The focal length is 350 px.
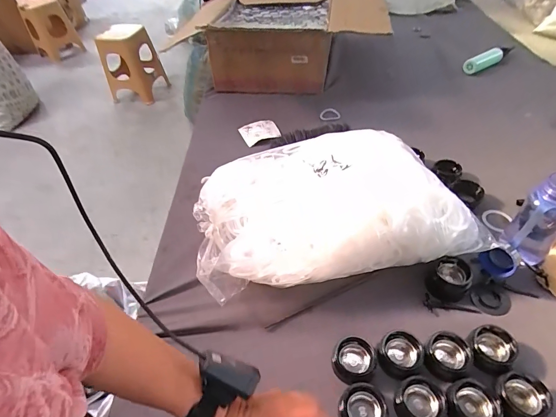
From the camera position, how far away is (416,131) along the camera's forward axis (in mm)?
1049

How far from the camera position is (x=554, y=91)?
1.154 meters

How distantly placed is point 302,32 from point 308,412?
3.503 feet

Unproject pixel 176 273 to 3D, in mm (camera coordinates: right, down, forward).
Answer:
(-205, 132, 701)

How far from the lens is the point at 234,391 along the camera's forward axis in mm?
385

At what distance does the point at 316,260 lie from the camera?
0.573 metres

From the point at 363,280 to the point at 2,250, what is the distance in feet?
1.763

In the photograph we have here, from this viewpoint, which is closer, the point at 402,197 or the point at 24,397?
the point at 24,397

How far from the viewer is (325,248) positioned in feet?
1.876

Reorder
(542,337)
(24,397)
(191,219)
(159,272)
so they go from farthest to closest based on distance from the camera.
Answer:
(191,219)
(159,272)
(542,337)
(24,397)

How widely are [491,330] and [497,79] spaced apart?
3.420 feet

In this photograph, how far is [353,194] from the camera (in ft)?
1.891

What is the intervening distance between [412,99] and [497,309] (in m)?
0.694

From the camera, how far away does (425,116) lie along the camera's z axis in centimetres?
104.3

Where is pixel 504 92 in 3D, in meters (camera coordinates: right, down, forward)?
(0.779, -0.398, 1.187)

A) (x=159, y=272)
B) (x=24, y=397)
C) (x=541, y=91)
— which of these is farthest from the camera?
(x=541, y=91)

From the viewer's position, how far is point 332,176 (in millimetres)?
597

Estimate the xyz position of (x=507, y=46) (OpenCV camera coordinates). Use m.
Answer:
(0.857, -0.604, 1.291)

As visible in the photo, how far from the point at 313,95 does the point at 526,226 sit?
0.816m

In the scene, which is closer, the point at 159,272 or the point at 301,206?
the point at 301,206

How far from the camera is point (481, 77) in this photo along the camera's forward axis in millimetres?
1216

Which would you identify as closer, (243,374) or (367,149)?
(243,374)

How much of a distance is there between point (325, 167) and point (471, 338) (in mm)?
364
